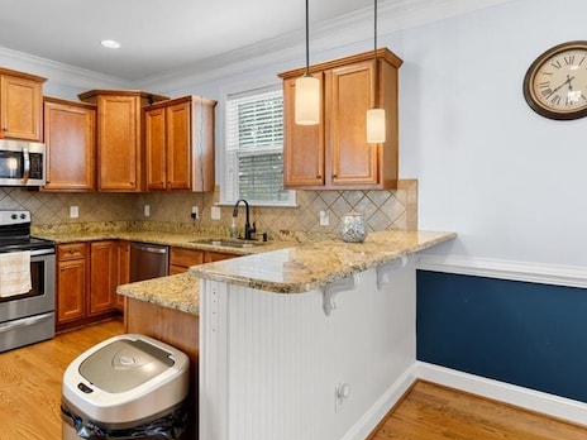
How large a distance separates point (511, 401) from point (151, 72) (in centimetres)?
458

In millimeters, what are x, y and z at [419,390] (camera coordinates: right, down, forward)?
(869, 1175, 2787)

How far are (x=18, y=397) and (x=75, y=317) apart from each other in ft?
4.40

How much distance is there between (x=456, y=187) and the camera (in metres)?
2.74

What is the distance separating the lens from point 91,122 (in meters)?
4.18

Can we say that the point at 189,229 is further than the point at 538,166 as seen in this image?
Yes

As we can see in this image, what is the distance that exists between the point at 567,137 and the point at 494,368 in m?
1.53

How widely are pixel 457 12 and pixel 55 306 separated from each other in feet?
13.6

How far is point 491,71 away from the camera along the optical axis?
2581 millimetres

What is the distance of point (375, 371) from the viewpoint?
235 centimetres

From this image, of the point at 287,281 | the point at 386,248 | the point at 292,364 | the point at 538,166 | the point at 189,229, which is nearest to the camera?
the point at 287,281

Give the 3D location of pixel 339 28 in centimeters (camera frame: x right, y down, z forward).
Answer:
(37, -156, 315)

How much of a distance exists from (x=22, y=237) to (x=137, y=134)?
1.54m

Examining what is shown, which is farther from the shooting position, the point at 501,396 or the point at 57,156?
the point at 57,156

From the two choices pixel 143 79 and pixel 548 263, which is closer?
pixel 548 263

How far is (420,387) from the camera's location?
282 cm

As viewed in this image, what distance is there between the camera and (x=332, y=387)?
1927 mm

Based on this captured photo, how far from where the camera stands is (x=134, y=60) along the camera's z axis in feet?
13.2

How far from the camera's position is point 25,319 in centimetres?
341

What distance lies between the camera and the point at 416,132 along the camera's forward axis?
9.46ft

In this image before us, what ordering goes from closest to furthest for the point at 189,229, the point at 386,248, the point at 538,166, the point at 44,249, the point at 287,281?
the point at 287,281 → the point at 386,248 → the point at 538,166 → the point at 44,249 → the point at 189,229

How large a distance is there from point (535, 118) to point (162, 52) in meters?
3.28

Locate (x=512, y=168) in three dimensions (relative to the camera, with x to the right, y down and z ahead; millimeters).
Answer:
(1394, -329, 2530)
